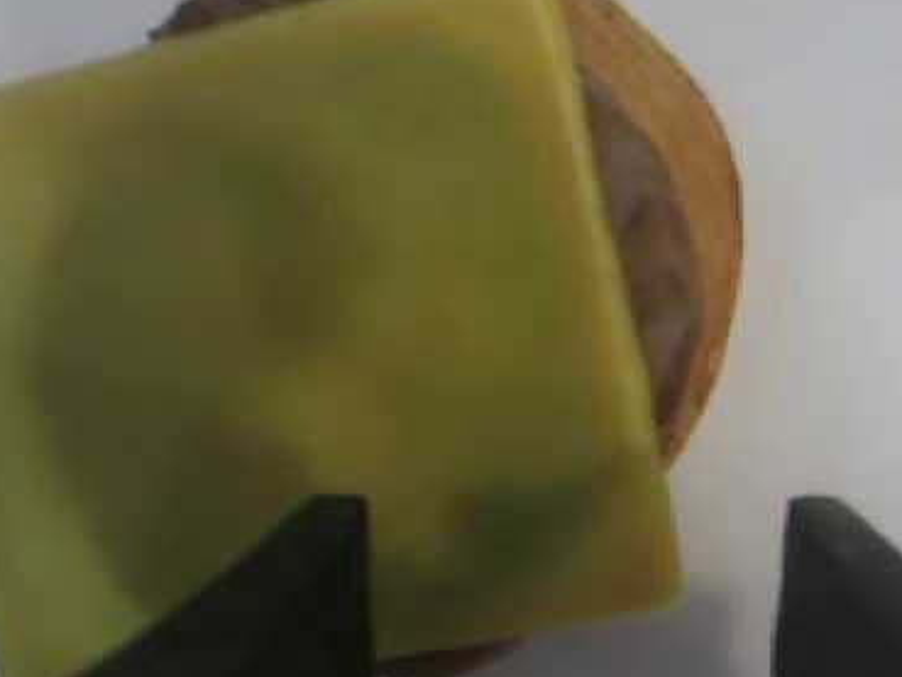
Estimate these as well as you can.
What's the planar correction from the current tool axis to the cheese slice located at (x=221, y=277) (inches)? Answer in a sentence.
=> Aligning the claw with the cheese slice located at (x=221, y=277) in the end effector's frame takes 1.7 in left and 0.8 in up.
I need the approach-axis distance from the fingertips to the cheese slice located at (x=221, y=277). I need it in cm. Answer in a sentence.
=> In the pointing direction, the distance still to close between the jaws and the cheese slice located at (x=221, y=277) is 3.6 cm.
